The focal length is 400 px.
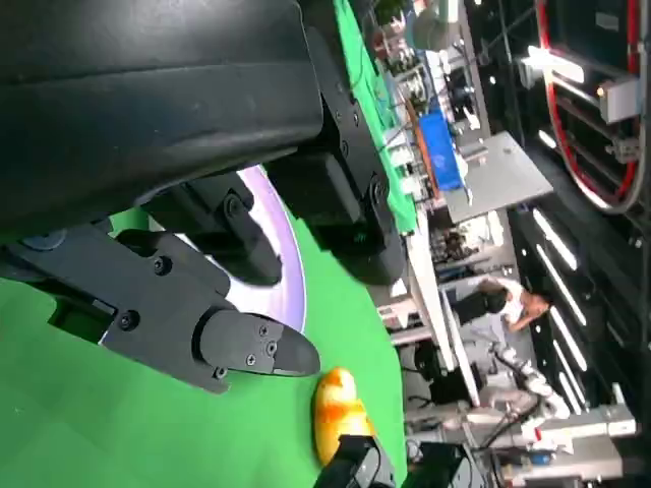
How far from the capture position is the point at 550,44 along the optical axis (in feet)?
17.165

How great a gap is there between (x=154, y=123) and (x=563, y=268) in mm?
6153

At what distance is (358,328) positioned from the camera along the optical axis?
24.72 inches

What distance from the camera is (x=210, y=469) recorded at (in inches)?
9.61

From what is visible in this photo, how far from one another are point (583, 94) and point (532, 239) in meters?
1.915

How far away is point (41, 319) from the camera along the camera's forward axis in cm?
17.4

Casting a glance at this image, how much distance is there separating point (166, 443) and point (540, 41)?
640.3 cm

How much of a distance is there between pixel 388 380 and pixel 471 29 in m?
5.903

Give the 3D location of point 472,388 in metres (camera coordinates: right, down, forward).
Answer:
(1.004, 1.022, 2.831)

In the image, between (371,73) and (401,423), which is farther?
(371,73)

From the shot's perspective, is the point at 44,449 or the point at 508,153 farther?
the point at 508,153

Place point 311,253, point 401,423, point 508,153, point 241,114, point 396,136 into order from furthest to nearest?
point 508,153
point 396,136
point 401,423
point 311,253
point 241,114

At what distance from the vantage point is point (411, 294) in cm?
140.5

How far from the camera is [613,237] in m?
4.697

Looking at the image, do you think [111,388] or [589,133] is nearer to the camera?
[111,388]

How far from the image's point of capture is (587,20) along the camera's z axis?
14.433 ft

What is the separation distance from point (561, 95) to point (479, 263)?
246.2cm

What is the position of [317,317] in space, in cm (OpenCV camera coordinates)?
(-1.6, 8.8, 48.6)

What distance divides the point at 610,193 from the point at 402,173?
4.902 metres

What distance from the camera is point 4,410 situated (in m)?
0.152

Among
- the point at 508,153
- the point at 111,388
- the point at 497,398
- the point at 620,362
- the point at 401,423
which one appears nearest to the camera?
the point at 111,388

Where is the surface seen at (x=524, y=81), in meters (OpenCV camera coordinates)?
(2.737, -2.332, 5.626)

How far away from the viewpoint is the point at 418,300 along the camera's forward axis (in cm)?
139.9
